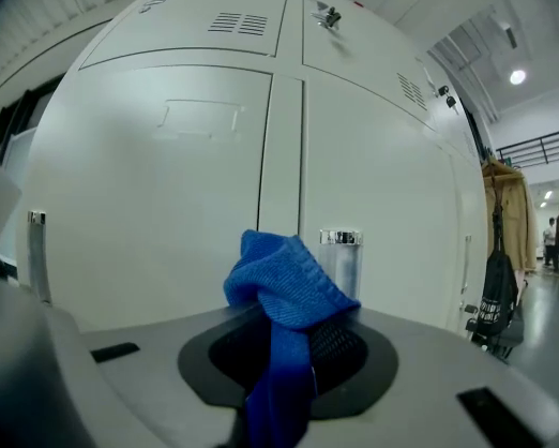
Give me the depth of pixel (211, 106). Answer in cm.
That's 10.9 cm.

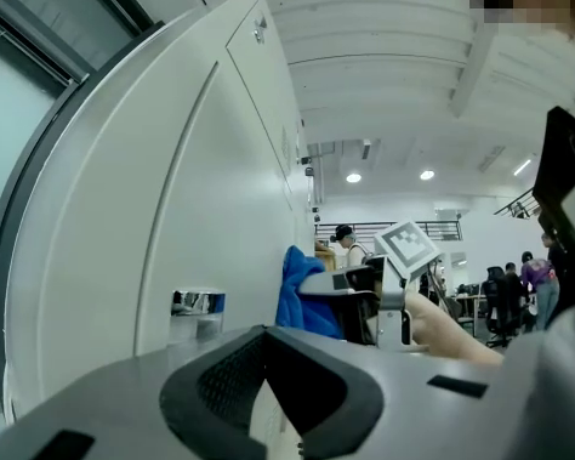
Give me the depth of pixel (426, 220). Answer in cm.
That's 540.8 cm.

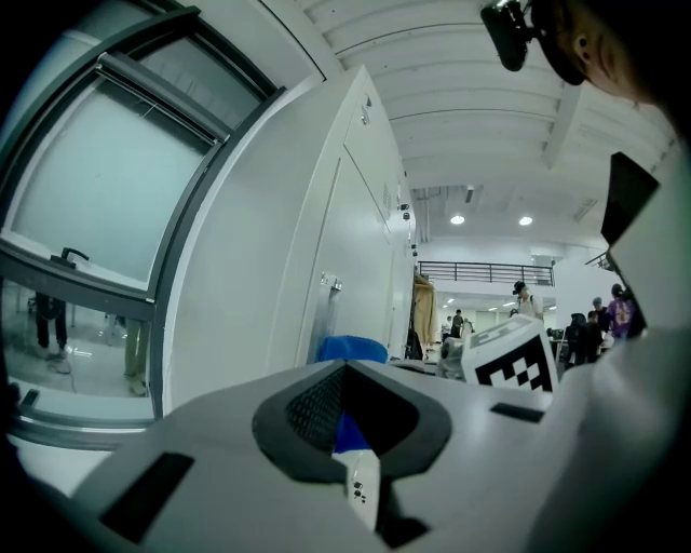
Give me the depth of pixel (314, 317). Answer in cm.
That's 15.3 cm.

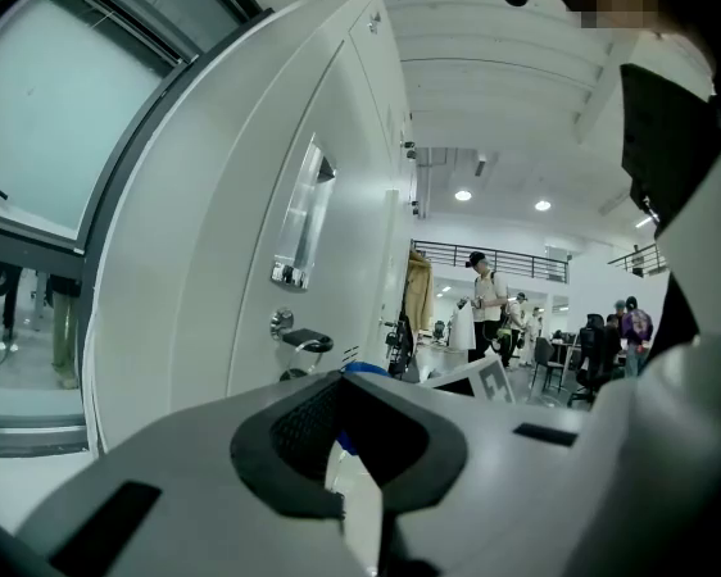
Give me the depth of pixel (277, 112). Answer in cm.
That's 7.5 cm.

